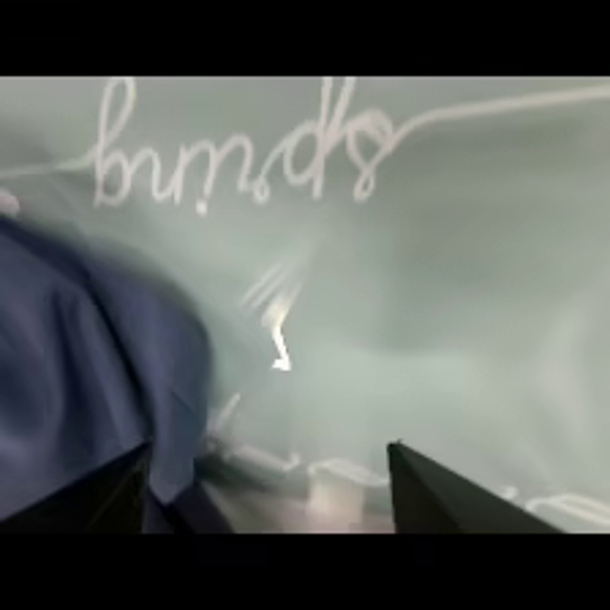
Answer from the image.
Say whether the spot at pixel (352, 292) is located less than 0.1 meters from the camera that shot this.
nope

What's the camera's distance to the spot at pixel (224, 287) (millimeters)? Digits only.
208

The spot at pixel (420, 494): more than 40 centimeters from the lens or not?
nope

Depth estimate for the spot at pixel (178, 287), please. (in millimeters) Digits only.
217

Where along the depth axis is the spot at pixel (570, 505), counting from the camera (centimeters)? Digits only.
20

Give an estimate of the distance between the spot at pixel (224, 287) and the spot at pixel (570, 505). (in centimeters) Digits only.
13

